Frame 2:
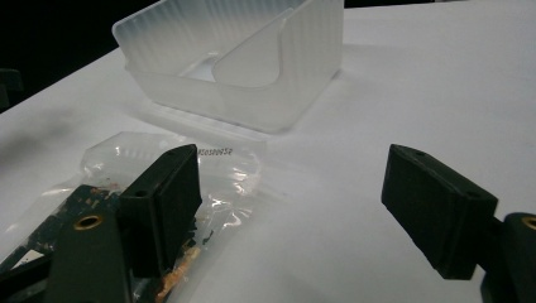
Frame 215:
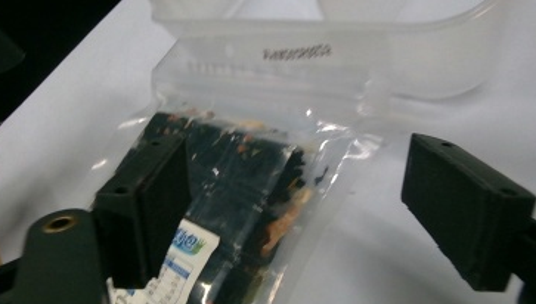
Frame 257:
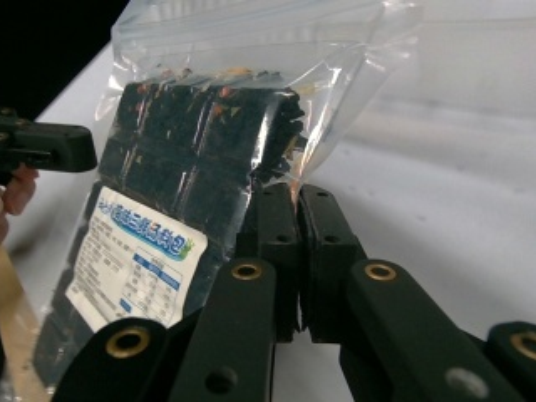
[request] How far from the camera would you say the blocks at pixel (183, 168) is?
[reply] ~0.141 metres.
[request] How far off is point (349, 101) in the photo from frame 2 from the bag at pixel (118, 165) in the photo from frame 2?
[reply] ~0.227 metres.
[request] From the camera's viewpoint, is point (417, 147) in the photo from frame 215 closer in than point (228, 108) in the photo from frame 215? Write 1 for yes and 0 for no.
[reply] 1
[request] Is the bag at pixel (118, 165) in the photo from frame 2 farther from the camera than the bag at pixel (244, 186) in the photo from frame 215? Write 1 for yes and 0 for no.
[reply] 1
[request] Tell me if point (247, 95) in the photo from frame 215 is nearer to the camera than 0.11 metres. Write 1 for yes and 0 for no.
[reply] 0
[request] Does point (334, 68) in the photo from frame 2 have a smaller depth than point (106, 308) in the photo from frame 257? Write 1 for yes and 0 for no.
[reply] 0
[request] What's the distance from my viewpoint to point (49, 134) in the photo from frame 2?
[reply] ~0.357 metres.
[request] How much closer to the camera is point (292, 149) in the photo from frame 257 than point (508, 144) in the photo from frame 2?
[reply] 0.059 metres.
